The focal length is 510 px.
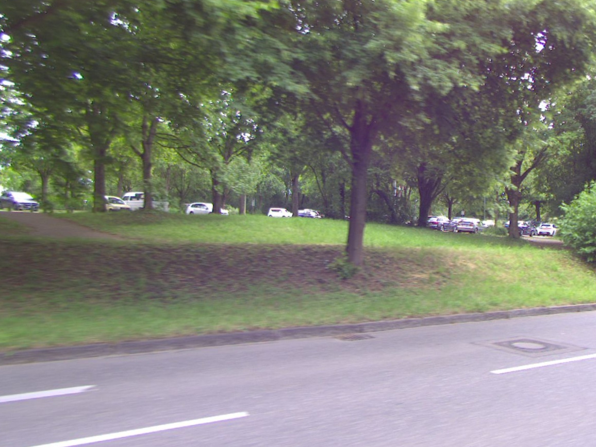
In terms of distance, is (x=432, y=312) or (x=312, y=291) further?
(x=312, y=291)

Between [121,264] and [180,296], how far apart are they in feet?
6.47

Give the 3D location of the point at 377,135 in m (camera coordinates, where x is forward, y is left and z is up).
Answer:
(13.76, -2.18, 2.31)

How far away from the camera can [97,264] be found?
36.6ft

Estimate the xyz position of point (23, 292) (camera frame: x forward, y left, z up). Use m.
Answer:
(9.38, 4.71, -1.16)

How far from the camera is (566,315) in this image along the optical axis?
948cm

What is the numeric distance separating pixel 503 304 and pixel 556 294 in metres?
2.04

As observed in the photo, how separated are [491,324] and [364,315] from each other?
2.22 m

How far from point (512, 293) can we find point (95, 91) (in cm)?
1014

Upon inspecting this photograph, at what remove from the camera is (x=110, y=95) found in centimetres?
1262

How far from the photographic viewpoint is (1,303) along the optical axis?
8.70 m

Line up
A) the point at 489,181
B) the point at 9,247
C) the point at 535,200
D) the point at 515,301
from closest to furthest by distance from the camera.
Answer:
the point at 515,301 → the point at 9,247 → the point at 489,181 → the point at 535,200

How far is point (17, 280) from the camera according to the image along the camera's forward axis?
995 centimetres

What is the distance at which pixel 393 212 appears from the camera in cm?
3118

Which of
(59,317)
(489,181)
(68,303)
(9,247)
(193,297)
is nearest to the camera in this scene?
(59,317)

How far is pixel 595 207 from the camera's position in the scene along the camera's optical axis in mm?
16869

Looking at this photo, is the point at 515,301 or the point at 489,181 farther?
the point at 489,181

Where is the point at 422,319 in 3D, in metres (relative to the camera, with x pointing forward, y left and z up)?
(9.21, -2.32, -1.72)

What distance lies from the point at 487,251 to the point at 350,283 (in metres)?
6.63

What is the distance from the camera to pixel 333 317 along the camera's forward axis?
860 cm

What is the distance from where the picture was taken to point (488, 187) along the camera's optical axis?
47.8 ft

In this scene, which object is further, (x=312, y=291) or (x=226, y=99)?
(x=312, y=291)

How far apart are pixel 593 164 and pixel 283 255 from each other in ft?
67.1
